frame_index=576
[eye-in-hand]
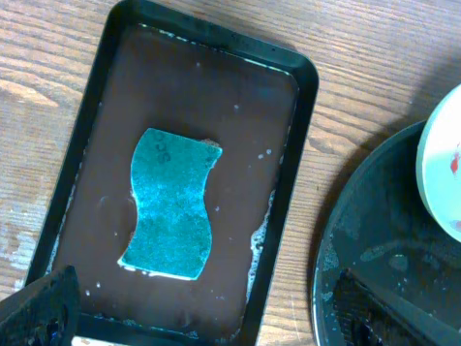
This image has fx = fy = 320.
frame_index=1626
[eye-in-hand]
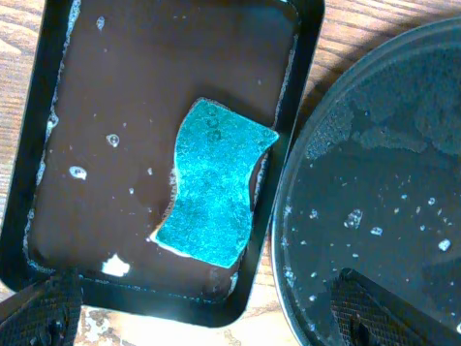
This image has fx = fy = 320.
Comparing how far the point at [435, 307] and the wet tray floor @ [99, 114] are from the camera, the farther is the point at [435, 307].
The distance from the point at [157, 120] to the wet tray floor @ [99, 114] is 4 cm.
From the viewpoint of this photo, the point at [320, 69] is 27 cm away.
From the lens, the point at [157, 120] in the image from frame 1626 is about 25 cm away.
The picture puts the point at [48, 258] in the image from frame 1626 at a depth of 24 cm.
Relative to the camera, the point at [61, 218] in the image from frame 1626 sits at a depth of 24 cm.
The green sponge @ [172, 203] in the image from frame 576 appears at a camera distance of 28 cm.
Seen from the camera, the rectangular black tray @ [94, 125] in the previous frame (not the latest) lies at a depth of 27 cm.
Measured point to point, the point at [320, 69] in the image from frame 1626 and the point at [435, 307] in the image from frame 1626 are 25 cm apart.
